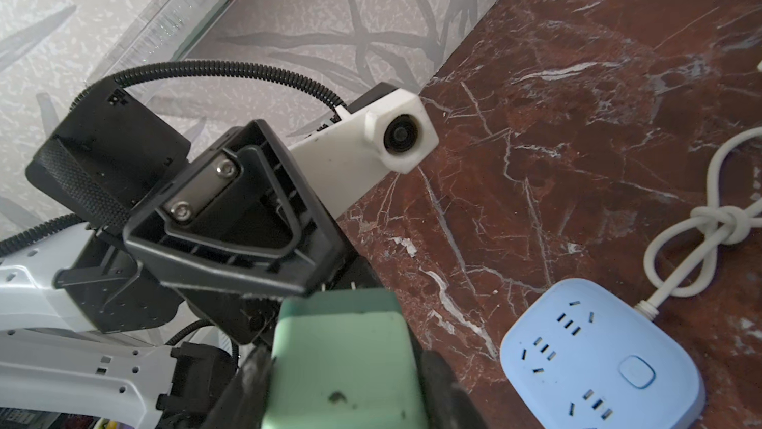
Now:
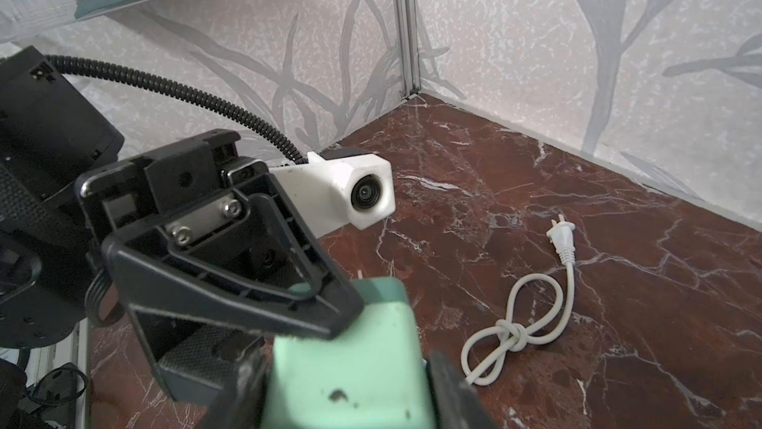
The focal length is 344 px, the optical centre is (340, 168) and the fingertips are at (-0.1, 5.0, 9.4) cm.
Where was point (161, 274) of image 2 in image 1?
[157, 255]
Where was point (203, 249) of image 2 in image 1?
[201, 220]
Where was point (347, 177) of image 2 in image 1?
[373, 126]
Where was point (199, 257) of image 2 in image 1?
[195, 230]
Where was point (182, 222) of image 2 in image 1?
[180, 198]
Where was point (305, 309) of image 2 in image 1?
[287, 267]
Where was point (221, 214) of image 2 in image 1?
[220, 178]
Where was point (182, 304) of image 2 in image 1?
[187, 277]
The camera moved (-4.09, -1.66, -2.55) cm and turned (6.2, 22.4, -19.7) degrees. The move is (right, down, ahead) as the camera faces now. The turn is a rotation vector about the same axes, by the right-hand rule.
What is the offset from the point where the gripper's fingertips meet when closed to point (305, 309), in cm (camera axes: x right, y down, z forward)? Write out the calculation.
In image 1: (287, 267)
Lens distortion: small
Corrected for the turn = (287, 267) rotated by (-6.2, -22.4, 19.7) degrees = (82, 275)
Parallax in x = 82 − 305 = -223 px
Pixels from centre = 82 − 340 = -258 px
Depth = (focal length × move right − pixels from centre × move ahead) ÷ parallax = (344 × (-4.09) − (-258) × (-2.55)) ÷ (-223) = (-1406.96 − 657.9) ÷ (-223) = -2064.86 ÷ (-223) = 9.3 cm
Right of the camera ≈ -1.0 cm
Down from the camera ≈ 3.5 cm
Offset = (right, down, depth) − fingertips = (-1.0, 3.5, 9.3) − (-0.1, 5.0, 9.4) = (-0.9, -1.5, -0.1) cm
Would the fingertips close on that exact spot? maybe
